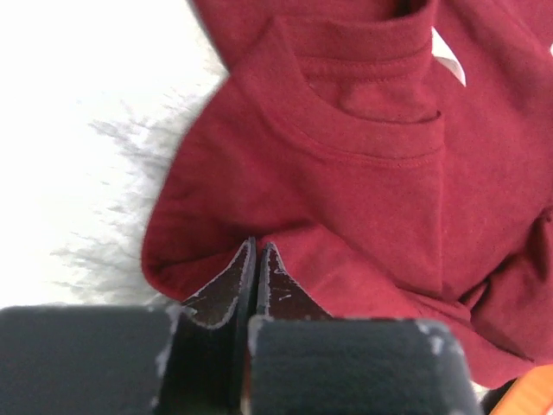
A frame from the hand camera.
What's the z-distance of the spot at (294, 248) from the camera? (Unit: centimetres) approx. 17.4 cm
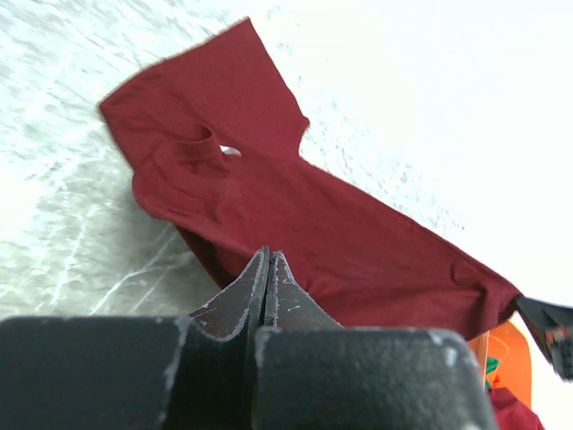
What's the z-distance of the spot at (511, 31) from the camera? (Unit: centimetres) approx. 51.2 cm
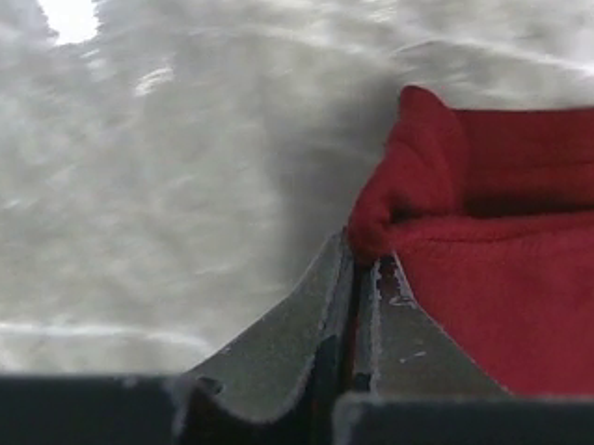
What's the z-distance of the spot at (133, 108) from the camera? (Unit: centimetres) approx. 18.6 cm
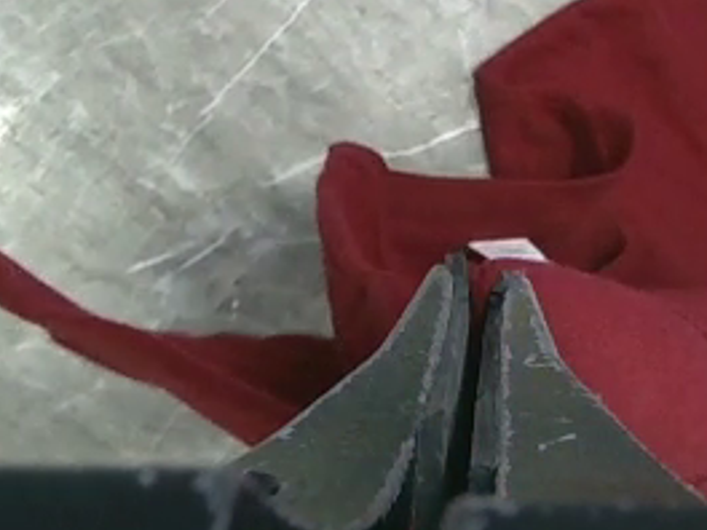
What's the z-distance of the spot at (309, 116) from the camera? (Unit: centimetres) approx. 40.0 cm
